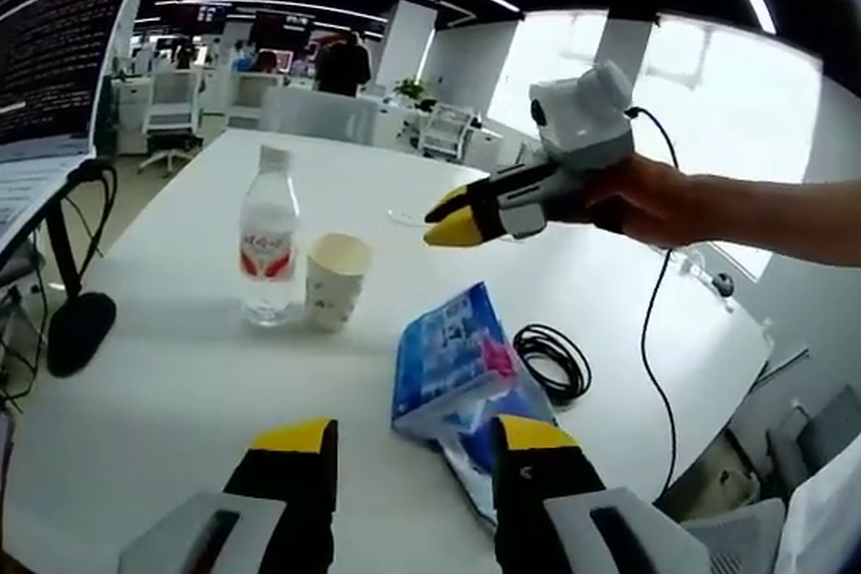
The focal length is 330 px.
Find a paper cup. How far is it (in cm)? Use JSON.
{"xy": [338, 279], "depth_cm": 28.4}
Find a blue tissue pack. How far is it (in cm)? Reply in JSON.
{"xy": [454, 363], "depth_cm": 25.5}
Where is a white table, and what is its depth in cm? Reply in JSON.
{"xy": [186, 388], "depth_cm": 21.3}
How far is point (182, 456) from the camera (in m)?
0.167
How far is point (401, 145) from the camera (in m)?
3.325
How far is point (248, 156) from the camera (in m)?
0.706
